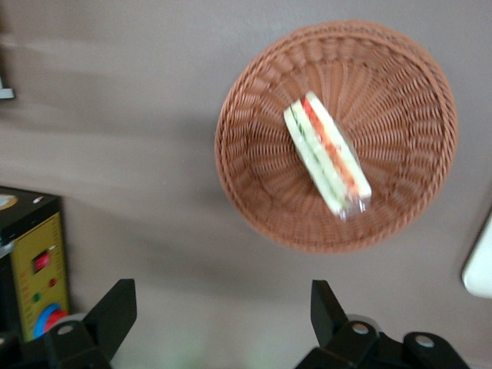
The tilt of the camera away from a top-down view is 20 deg.
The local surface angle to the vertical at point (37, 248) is 0 deg.
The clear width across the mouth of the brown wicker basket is 0.275 meters.
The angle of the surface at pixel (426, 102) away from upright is 25 deg.
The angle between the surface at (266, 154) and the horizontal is 6 deg.
